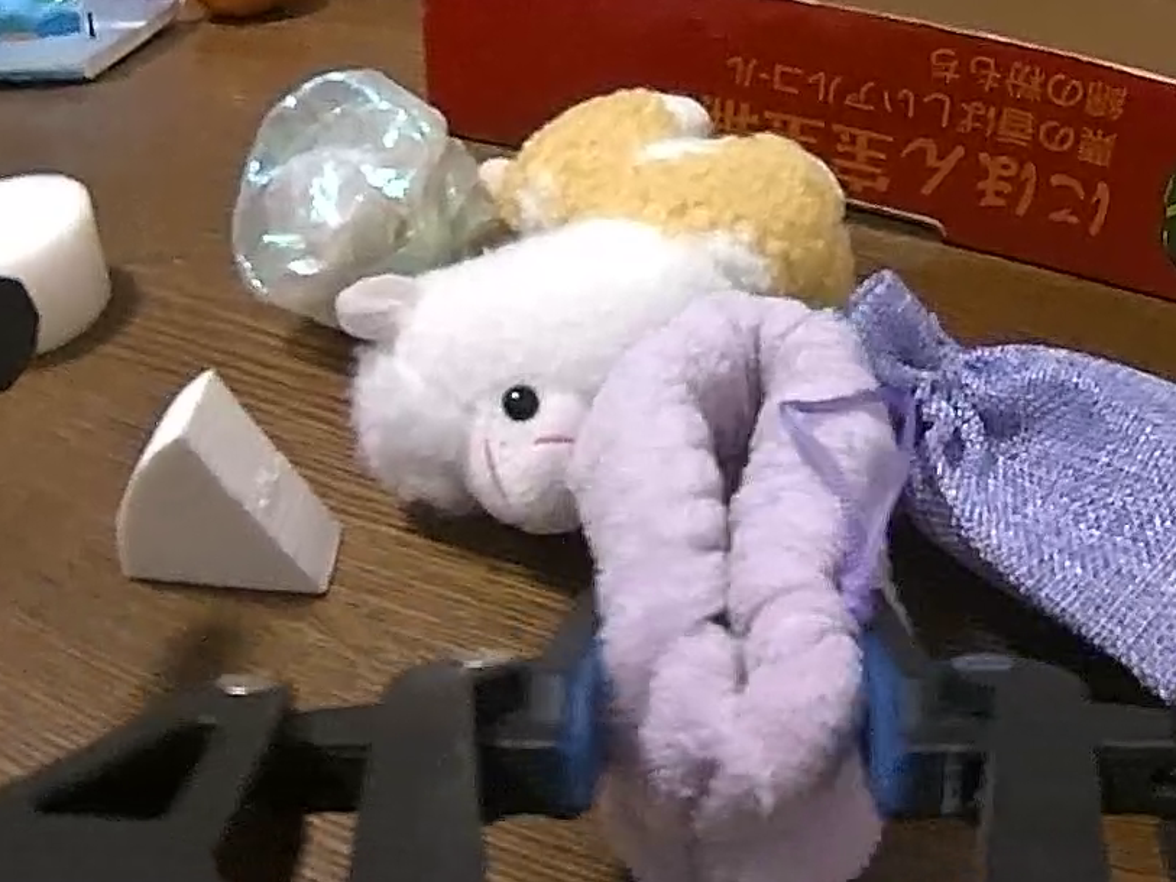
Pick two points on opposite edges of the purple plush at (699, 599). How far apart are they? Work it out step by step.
Real span ≈ 3.2 cm
Endpoints: (596, 598), (866, 602)
Apparent span = √((866 − 596)² + (602 − 598)²) = 270 px
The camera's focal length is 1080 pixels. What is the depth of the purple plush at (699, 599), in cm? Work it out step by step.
Distance from the camera = focal length × real span ÷ apparent span = 1080 × 3.2 ÷ 270 = 12.8 cm
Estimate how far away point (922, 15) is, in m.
0.52
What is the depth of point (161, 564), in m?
0.19
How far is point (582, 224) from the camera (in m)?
0.23
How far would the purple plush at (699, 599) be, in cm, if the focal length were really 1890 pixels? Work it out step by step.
Distance from the camera = focal length × real span ÷ apparent span = 1890 × 3.2 ÷ 270 = 22.4 cm
